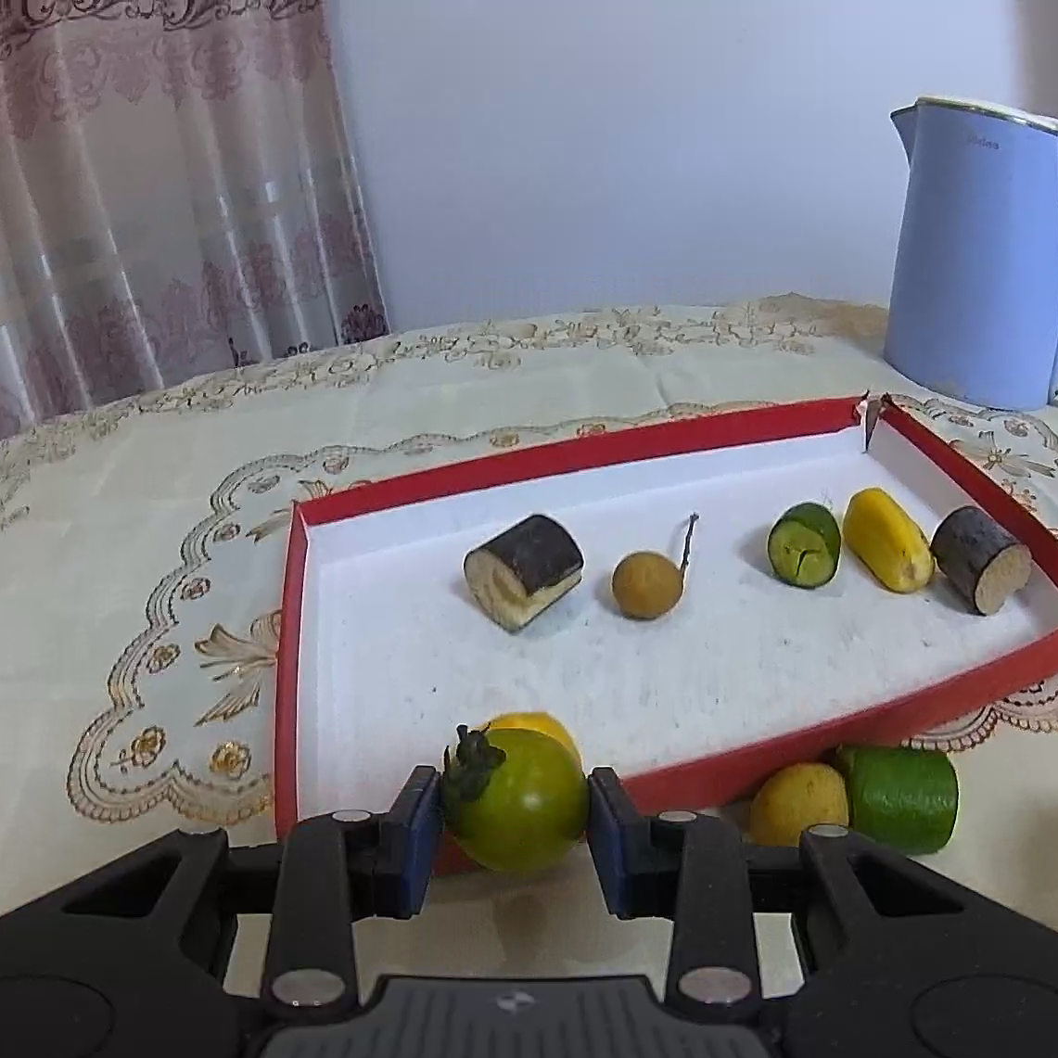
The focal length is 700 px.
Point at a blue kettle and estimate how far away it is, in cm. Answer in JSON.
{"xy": [980, 328], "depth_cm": 38.8}
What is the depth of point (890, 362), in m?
0.472
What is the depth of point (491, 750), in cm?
14.1
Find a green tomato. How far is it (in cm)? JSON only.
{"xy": [516, 796], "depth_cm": 13.5}
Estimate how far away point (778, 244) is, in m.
1.034
